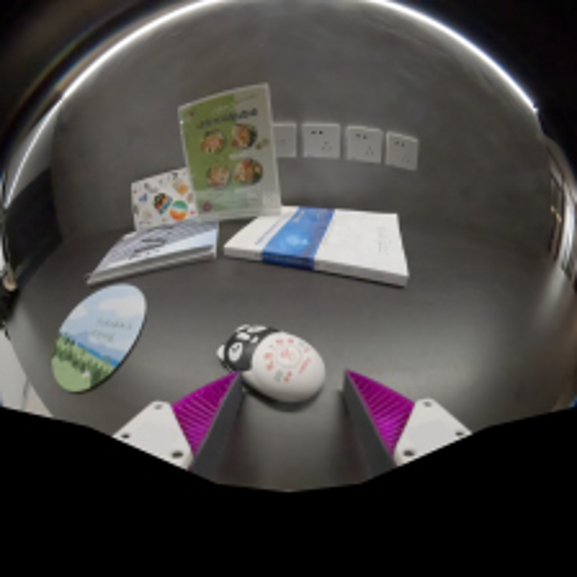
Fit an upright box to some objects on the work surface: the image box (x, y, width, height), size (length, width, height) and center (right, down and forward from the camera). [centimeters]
1. white panda computer mouse: [216, 325, 109, 77], [9.1, 4.7, 4.7], [-1.6, 6.6, 18.2] cm

